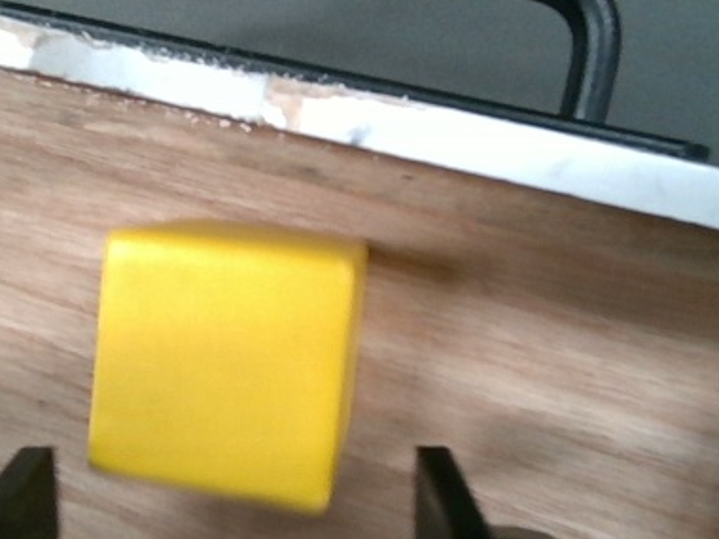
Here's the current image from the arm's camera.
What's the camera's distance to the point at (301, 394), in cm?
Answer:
14.8 centimeters
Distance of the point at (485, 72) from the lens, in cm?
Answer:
27.7 centimeters
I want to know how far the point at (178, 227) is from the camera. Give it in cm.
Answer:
16.5 centimeters
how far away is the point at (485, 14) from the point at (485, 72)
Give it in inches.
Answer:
0.8 inches
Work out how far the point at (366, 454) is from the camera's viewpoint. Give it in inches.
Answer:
8.0 inches
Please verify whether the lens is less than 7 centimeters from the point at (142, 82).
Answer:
no
